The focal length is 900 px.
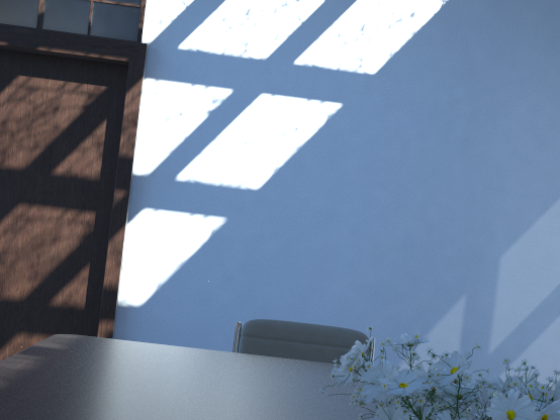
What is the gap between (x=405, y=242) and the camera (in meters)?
6.02

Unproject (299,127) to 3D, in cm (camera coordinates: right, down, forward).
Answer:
(13, -55, 602)

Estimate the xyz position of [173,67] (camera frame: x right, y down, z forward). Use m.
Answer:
(-0.70, -0.94, 5.98)

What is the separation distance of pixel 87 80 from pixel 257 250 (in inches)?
62.8

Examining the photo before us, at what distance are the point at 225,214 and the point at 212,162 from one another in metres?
0.36

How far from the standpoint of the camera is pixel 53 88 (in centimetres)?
599

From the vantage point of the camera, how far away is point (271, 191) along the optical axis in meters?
5.99

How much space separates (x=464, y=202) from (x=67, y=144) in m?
2.68

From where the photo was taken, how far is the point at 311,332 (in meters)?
3.50

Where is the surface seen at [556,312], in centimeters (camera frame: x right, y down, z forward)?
(188, 70, 606)

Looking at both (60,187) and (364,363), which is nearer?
(364,363)

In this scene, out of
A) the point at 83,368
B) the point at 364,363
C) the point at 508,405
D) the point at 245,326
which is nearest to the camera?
the point at 508,405

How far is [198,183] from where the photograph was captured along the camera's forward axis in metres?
5.96

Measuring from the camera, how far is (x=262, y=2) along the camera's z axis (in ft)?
19.8

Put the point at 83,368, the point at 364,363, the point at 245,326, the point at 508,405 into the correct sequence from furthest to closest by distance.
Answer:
1. the point at 245,326
2. the point at 83,368
3. the point at 364,363
4. the point at 508,405

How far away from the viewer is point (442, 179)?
605 cm

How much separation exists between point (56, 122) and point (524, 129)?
3138mm

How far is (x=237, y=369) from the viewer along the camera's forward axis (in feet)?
9.15

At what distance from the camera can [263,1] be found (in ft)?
19.8

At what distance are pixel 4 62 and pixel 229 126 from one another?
1541 millimetres

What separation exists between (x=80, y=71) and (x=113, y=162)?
0.64 metres

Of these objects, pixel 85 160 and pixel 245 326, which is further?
pixel 85 160

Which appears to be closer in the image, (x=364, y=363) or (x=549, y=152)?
(x=364, y=363)
